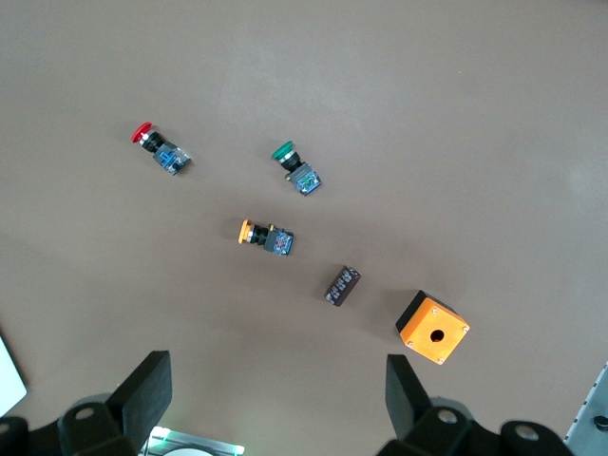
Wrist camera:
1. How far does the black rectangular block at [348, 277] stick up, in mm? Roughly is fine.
Its top is 28 mm up.
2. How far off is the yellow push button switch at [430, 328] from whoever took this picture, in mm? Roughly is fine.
561 mm from the camera.
